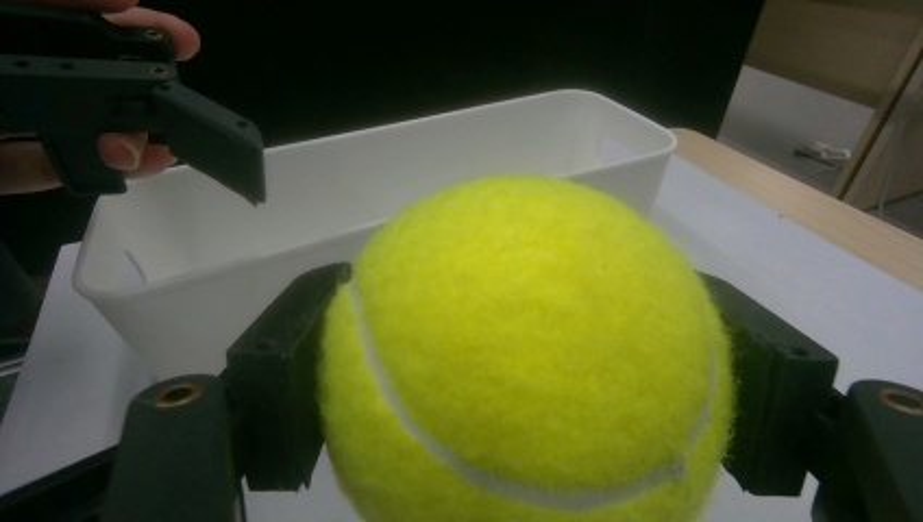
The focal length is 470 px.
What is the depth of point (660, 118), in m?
1.412
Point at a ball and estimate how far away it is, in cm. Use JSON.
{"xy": [523, 359], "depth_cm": 6.1}
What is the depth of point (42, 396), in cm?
24.6
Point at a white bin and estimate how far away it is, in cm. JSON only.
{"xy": [436, 164], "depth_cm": 29.0}
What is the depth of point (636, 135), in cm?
27.1
